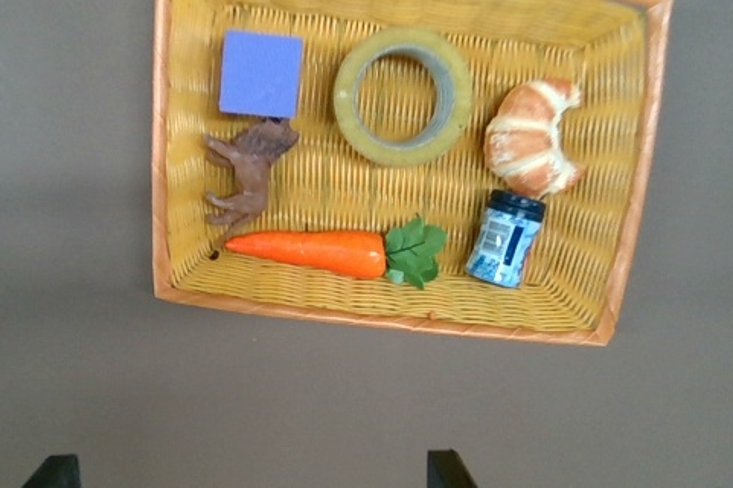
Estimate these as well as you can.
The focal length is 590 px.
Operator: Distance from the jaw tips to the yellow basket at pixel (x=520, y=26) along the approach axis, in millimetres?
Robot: 344 millimetres
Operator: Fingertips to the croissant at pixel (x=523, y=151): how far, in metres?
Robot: 0.397 metres
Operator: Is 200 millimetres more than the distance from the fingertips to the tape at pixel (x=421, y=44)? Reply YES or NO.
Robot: NO
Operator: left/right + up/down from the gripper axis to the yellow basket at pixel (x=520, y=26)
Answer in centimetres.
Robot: Right by 20.0 centimetres, up by 20.2 centimetres
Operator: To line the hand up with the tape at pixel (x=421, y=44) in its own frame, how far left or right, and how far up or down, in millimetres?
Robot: Right by 114 millimetres, up by 182 millimetres
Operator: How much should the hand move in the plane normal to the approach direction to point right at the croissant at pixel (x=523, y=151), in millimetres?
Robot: Right by 201 millimetres, up by 100 millimetres
